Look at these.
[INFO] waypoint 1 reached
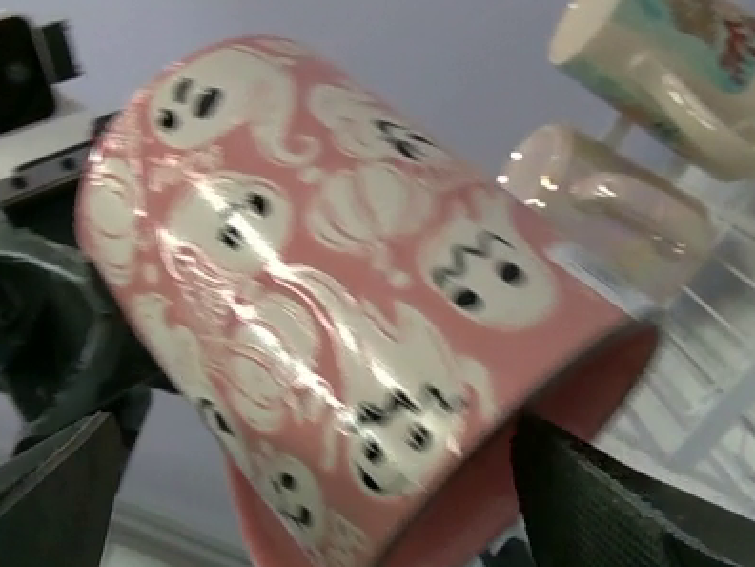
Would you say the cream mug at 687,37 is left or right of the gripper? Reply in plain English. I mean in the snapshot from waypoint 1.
I'm going with right.

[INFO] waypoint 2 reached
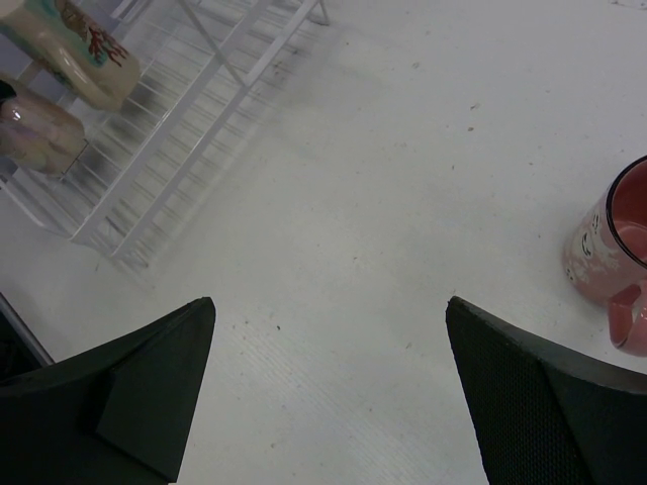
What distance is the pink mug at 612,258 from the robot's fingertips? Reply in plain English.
My estimate: 0.214m.

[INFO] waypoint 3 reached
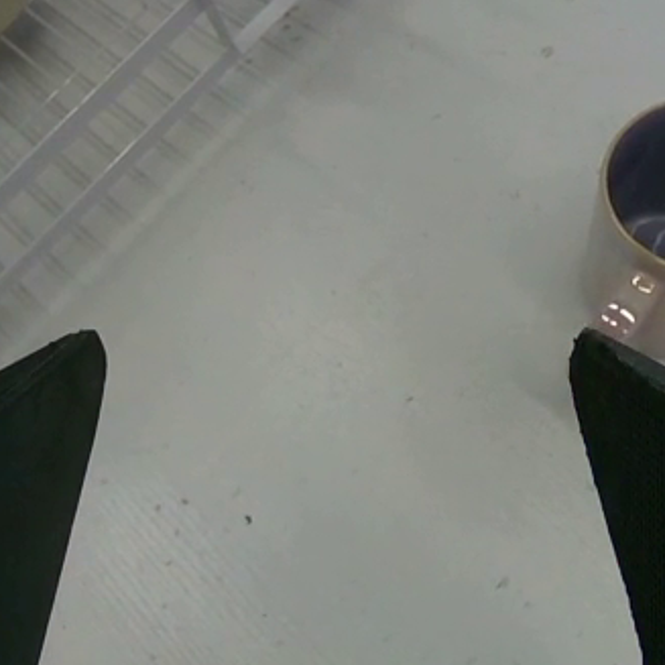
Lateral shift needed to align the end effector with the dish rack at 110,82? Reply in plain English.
Should be 0.122m left.

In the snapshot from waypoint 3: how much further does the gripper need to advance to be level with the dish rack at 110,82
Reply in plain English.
Around 0.258m forward.

